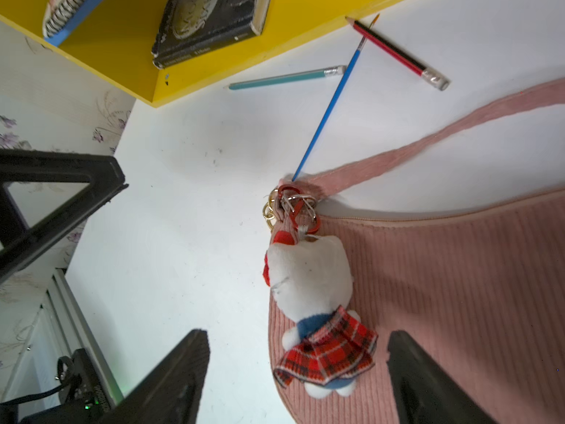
Question: Trimming the picture from its left side, which would disappear sooner: the decoration at <309, 277> or the black book at <208, 19>? Format: JSON
Answer: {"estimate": "the black book"}

Question: From the camera's view, is the claim 'the strap at <432, 137> is not right of the black book at <208, 19>' mistaken? Format: JSON
Answer: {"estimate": "yes"}

Question: Pushing a blind up over this picture from the bottom, which disappears first: the black book at <208, 19> or the decoration at <309, 277>? Format: JSON
Answer: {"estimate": "the decoration"}

Question: If paper is unrolled rightward across the image from beyond both, which of the strap at <432, 137> or the decoration at <309, 277> vanishes under it first? Format: JSON
Answer: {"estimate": "the decoration"}

Question: Consider two claims. First: the strap at <432, 137> is farther from the lens than the black book at <208, 19>. Second: the black book at <208, 19> is farther from the lens than the strap at <432, 137>. Which one is correct, the second claim or the first claim? Format: JSON
Answer: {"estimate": "the second claim"}

